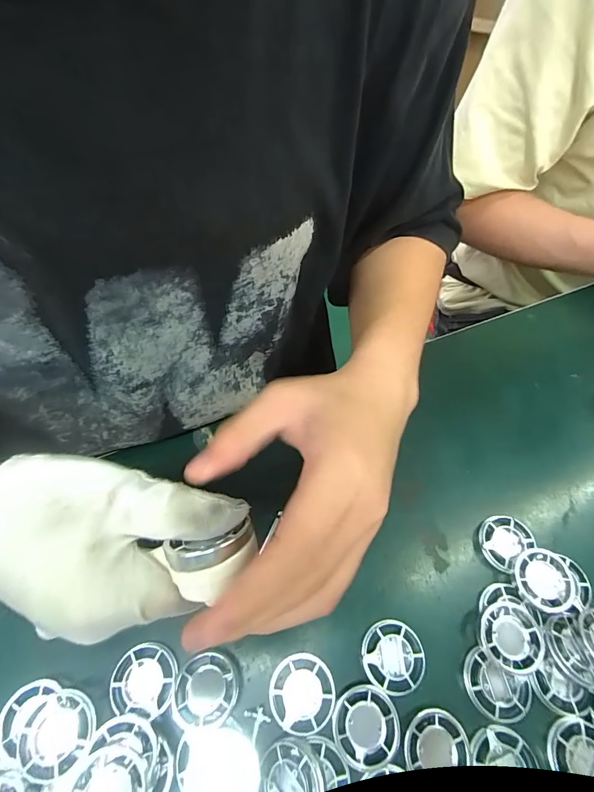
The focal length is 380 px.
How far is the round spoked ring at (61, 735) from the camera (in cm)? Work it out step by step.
Edges: (81, 692), (29, 778)
Real size ≈ 5.6 cm
Size in pixels = sqrt((81 - 29)^2 + (778 - 692)^2) = 100 px
Depth = focal length * real size / size in pixels = 380 * 5.6 / 100 = 21.3 cm
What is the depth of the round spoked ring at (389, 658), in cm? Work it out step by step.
Edges: (393, 619), (393, 697)
Real size ≈ 4.9 cm
Size in pixels = 697 - 619 = 78 px
Depth = focal length * real size / size in pixels = 380 * 4.9 / 78 = 23.9 cm
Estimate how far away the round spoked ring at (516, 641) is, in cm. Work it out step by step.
Edges: (511, 601), (511, 673)
Real size ≈ 4.6 cm
Size in pixels = 673 - 601 = 72 px
Depth = focal length * real size / size in pixels = 380 * 4.6 / 72 = 24.3 cm
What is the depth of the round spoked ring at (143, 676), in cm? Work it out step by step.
Edges: (150, 642), (151, 721)
Real size ≈ 4.7 cm
Size in pixels = sqrt((151 - 150)^2 + (721 - 642)^2) = 79 px
Depth = focal length * real size / size in pixels = 380 * 4.7 / 79 = 22.6 cm
